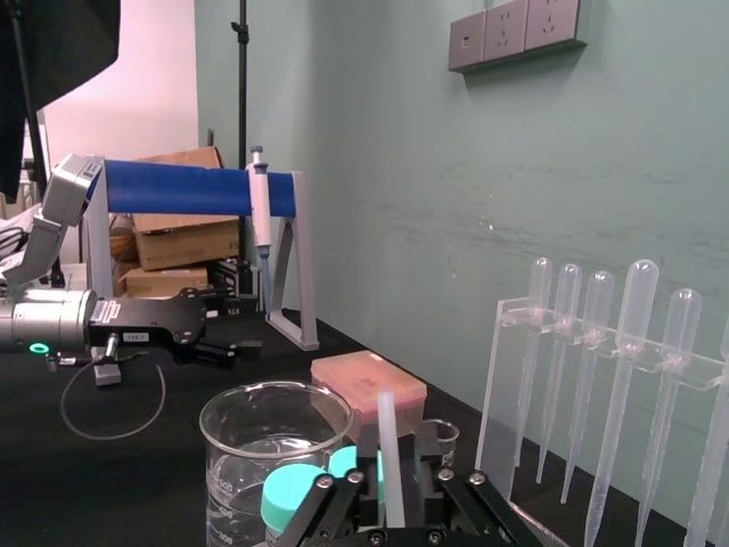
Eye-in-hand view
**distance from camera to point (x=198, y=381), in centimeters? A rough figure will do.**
About 58 cm.

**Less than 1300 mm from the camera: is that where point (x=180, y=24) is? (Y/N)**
N.

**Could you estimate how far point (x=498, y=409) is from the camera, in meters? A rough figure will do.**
About 0.33 m.

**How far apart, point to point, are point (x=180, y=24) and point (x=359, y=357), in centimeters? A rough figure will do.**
About 259 cm.

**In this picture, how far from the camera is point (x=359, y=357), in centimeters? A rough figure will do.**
About 55 cm.

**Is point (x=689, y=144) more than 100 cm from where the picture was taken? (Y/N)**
N.

